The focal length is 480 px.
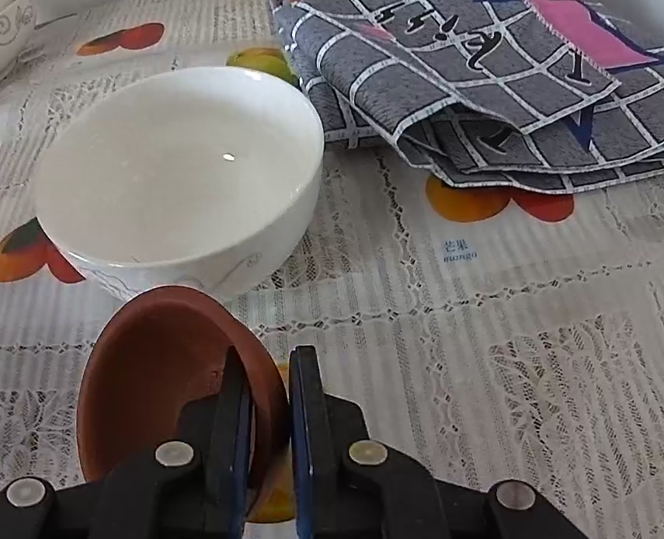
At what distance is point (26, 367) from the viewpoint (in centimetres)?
18.7

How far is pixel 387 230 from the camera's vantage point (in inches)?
8.90

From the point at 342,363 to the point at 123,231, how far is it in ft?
0.363

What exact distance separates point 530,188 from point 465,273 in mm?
57

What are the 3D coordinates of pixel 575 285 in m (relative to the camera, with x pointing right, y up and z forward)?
(0.115, -0.009, 0.205)

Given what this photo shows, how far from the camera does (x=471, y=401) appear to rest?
0.584ft

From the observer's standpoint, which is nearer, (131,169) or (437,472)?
(437,472)

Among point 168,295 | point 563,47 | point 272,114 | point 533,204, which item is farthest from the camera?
point 563,47

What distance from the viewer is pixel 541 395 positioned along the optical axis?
6.94 inches

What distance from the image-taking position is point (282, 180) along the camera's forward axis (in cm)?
20.1

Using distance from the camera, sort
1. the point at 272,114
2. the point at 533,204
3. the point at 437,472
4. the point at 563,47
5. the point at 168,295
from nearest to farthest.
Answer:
the point at 168,295 < the point at 437,472 < the point at 272,114 < the point at 533,204 < the point at 563,47

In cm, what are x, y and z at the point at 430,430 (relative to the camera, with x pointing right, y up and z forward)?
(3.8, -6.1, 17.2)

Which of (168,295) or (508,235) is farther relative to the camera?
(508,235)

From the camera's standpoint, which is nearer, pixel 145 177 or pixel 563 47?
pixel 145 177

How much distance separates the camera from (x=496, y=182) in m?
0.214

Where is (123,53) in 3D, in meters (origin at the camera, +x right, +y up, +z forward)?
(-0.172, 0.181, 0.345)

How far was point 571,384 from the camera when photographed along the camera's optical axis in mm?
178

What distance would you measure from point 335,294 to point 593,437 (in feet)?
0.419

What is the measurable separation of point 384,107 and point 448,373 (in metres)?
0.111

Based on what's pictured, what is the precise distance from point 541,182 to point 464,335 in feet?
0.309

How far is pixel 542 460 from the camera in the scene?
6.35 inches

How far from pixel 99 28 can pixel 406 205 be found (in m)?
0.365

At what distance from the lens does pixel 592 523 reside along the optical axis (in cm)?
14.4
